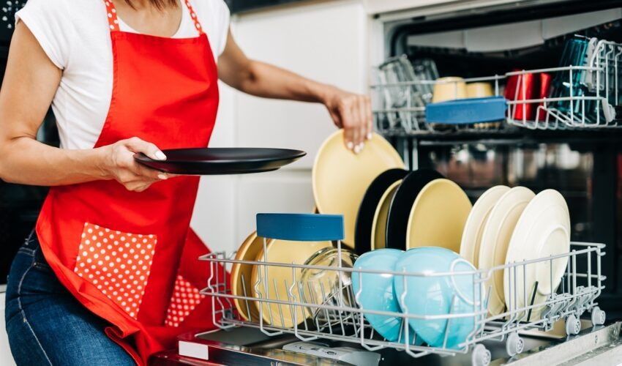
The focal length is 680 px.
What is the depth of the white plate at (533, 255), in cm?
102.9
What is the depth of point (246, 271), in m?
1.165
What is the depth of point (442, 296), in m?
0.838
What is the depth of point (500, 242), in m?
1.040
